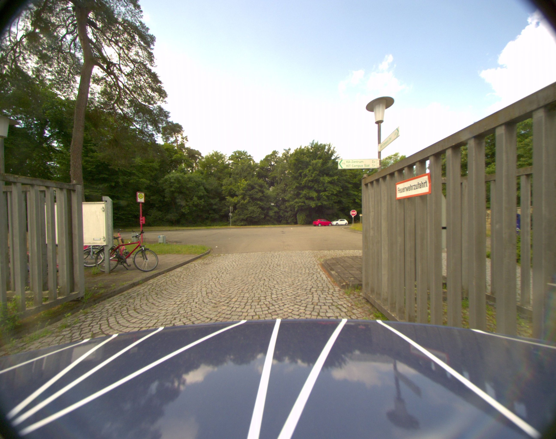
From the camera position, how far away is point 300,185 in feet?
150

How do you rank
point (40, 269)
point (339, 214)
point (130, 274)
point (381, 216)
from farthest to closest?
point (339, 214) → point (130, 274) → point (40, 269) → point (381, 216)

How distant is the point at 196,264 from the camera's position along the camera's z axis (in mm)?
8098

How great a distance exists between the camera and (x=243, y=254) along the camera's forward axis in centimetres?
979

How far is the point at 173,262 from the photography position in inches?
312

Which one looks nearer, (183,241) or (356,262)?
(356,262)

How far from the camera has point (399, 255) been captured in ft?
7.93

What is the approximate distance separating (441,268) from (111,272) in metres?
7.78

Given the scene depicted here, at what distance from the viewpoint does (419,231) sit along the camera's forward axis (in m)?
2.05

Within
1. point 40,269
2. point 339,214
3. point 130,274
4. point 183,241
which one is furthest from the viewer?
point 339,214

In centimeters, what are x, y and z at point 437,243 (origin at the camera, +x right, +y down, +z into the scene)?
(146, 20, 181)

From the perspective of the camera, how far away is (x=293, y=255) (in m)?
9.18

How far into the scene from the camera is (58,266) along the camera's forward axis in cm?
338

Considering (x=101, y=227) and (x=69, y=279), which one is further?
(x=101, y=227)

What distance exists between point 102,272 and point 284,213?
4226 centimetres

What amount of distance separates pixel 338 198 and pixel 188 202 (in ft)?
115

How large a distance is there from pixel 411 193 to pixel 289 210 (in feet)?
148

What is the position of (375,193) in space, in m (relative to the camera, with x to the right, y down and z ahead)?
(1.47, -0.43, 2.98)

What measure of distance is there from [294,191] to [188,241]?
29.7 metres

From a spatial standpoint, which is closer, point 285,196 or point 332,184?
point 332,184

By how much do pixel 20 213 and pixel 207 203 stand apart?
42.9 meters

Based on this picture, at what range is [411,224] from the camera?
220 centimetres

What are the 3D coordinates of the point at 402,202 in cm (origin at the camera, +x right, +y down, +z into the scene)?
(144, -22, 228)
